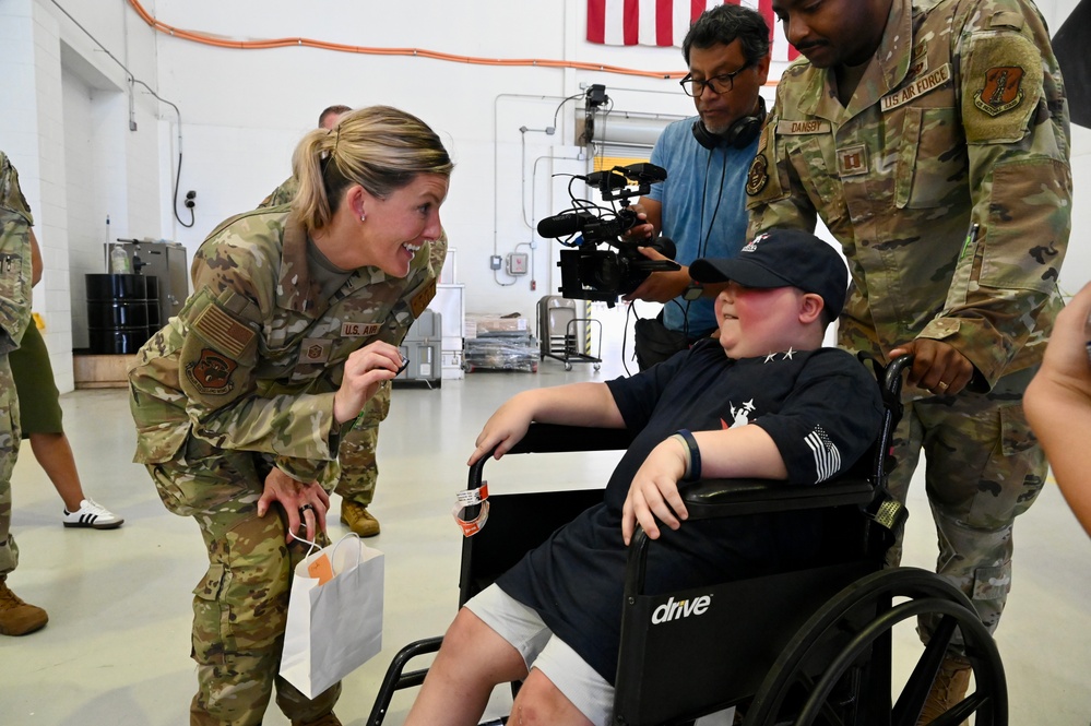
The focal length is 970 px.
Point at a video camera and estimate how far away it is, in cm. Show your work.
Pixel: (608, 230)
Endpoints: (588, 299), (630, 164)
Size in pixels = sqrt((630 - 588)^2 + (299 - 164)^2) = 141 px
Real size: about 30.6 cm
Depth = focal length * real size / size in pixels = 970 * 30.6 / 141 = 210.5 cm
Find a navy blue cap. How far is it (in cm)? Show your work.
Pixel: (782, 266)
Endpoints: (695, 260), (848, 271)
Size in pixels = sqrt((848 - 695)^2 + (271 - 260)^2) = 153 px
Real size: about 24.7 cm
Depth = focal length * real size / size in pixels = 970 * 24.7 / 153 = 156.6 cm
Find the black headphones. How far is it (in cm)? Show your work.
Pixel: (733, 131)
Endpoints: (697, 142), (765, 120)
Size in pixels = sqrt((765 - 697)^2 + (142 - 120)^2) = 71 px
Real size: about 16.3 cm
Depth = focal length * real size / size in pixels = 970 * 16.3 / 71 = 222.7 cm
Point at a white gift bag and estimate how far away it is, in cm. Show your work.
Pixel: (333, 616)
Endpoints: (307, 697), (357, 537)
Size in pixels = sqrt((357 - 307)^2 + (697 - 537)^2) = 168 px
Real size: about 28.5 cm
Depth = focal length * real size / size in pixels = 970 * 28.5 / 168 = 164.6 cm
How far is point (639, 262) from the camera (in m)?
2.03
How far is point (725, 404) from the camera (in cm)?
154.9
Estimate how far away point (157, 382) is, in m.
1.82
